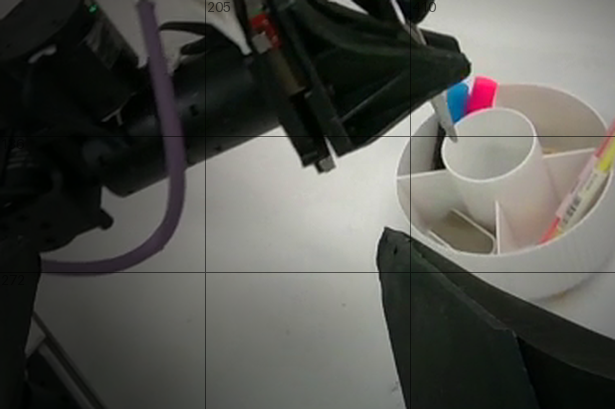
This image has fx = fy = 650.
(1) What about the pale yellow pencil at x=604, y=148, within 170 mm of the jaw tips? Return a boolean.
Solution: false
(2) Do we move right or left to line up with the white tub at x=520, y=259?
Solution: Right, judging by the image.
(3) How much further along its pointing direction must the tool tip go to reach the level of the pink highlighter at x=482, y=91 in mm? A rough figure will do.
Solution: That'd be 264 mm.
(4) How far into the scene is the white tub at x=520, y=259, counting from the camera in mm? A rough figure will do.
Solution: It's about 410 mm away.
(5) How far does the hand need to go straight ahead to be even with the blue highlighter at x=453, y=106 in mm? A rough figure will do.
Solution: 265 mm forward.
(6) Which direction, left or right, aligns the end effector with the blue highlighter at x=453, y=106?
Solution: Right, that's it.
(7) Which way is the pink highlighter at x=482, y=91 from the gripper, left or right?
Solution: For the pink highlighter at x=482, y=91, it's right.
